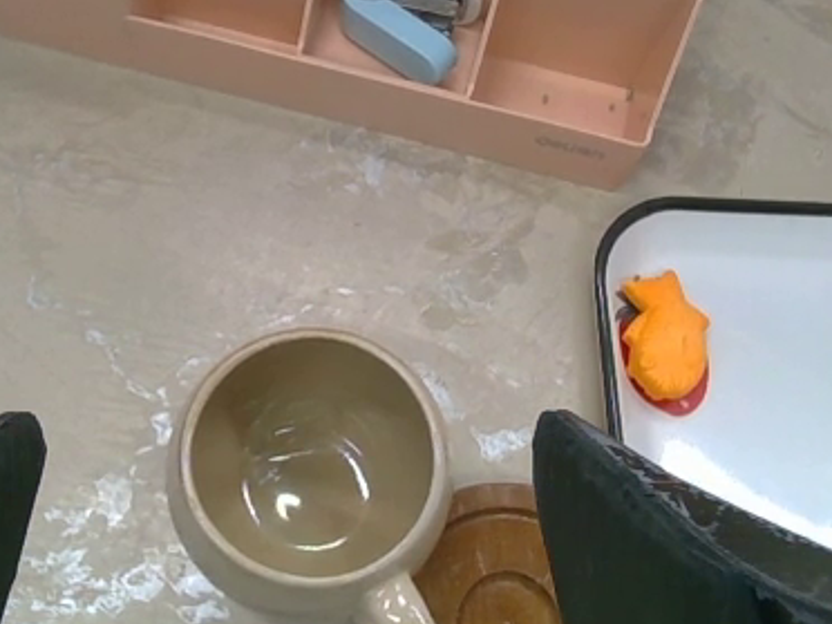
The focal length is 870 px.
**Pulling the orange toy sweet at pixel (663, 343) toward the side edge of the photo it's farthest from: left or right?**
Left

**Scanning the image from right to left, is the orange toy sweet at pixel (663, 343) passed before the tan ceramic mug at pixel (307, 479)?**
Yes

